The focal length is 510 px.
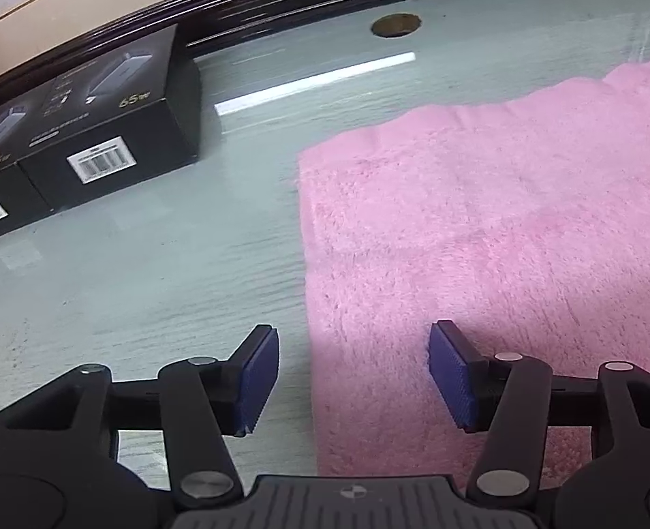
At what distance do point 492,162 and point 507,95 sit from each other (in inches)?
3.37

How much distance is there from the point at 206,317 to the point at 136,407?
126mm

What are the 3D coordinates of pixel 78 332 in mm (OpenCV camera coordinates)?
(-123, 36, 233)

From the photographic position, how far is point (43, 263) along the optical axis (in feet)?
0.893

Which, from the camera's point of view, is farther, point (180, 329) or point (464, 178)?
point (180, 329)

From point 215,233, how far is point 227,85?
0.137m

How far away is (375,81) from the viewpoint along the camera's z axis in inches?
11.51

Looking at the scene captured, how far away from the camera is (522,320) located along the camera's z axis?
155mm

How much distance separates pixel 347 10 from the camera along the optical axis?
0.354 metres

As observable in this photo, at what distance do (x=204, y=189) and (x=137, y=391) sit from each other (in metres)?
0.189

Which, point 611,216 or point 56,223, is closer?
point 611,216

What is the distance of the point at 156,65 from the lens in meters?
0.276

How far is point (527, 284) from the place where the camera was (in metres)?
0.161

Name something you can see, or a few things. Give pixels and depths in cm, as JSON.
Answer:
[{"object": "pink towel", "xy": [593, 230], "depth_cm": 16.5}]

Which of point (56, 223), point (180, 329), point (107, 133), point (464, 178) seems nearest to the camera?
point (464, 178)

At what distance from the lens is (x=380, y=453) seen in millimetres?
144

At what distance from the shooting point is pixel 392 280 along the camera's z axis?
0.175 meters

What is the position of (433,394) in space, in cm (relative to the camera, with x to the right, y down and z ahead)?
(3.2, 4.0, 14.9)
